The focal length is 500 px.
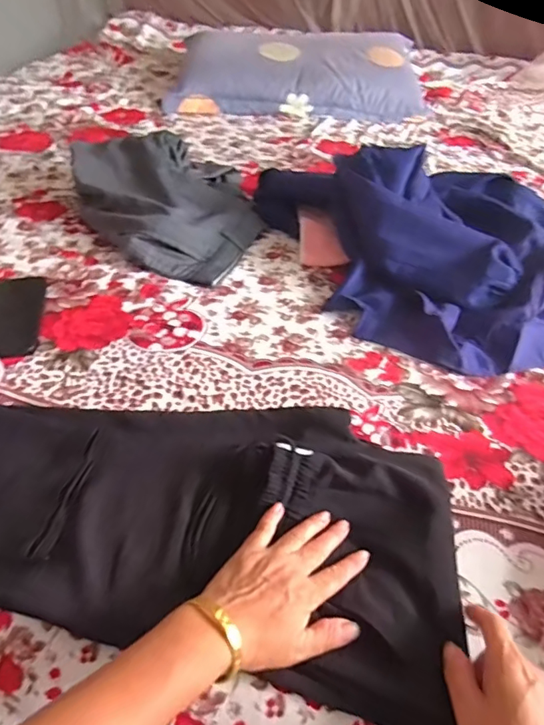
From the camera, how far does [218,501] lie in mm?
467

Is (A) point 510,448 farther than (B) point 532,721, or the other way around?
(A) point 510,448

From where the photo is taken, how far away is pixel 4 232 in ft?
2.670

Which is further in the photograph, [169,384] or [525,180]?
[525,180]

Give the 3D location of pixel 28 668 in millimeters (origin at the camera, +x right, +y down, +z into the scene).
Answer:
(-185, 233, 377)

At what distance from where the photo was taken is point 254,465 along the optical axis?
0.479 m

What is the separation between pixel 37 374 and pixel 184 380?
17.3cm

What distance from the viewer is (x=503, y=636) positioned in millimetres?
350

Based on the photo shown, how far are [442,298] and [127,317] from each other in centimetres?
43.5

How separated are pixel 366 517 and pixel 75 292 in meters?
0.509

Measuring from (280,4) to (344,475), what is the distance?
1672mm

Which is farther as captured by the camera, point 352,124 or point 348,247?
point 352,124

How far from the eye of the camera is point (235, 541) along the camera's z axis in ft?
1.425

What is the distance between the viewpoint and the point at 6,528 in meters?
0.428

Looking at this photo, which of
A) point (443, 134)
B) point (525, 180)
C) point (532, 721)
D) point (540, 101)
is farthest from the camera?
point (540, 101)

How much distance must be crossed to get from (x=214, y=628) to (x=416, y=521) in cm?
20.7

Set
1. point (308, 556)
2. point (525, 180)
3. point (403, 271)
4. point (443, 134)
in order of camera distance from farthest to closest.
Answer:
point (443, 134) > point (525, 180) > point (403, 271) > point (308, 556)

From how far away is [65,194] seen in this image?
93.1 centimetres

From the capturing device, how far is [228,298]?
2.392ft

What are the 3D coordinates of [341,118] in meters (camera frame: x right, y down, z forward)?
(0.178, -0.626, 1.271)

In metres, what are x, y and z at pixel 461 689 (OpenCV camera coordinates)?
(0.127, 0.220, 0.333)

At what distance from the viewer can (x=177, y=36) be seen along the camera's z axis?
64.34 inches

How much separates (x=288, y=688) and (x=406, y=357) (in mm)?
410
